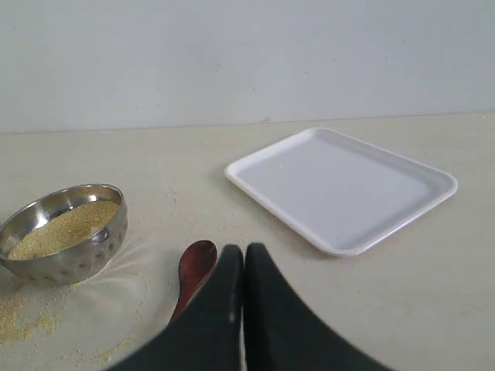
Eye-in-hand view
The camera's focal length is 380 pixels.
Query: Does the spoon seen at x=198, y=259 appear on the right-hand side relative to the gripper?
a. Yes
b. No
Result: b.
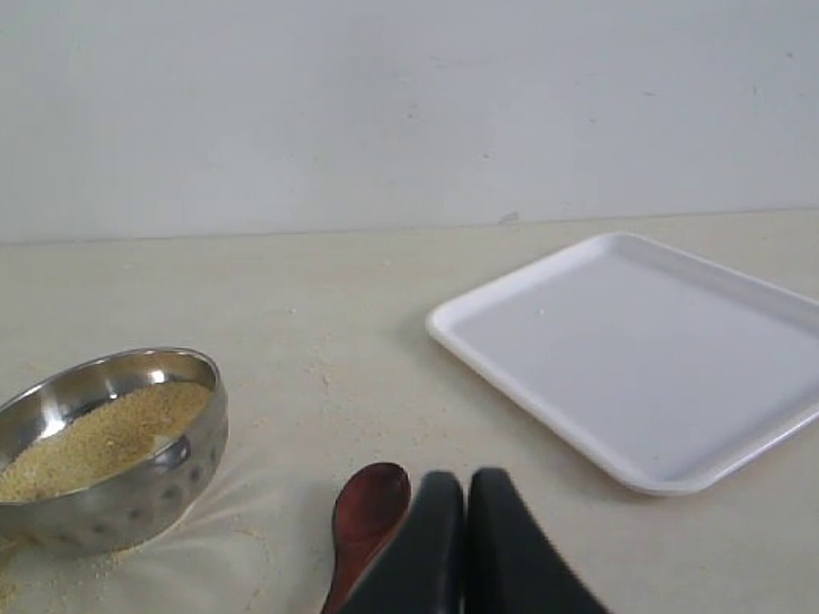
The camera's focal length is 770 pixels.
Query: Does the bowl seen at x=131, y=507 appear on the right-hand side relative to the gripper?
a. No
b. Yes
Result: a.
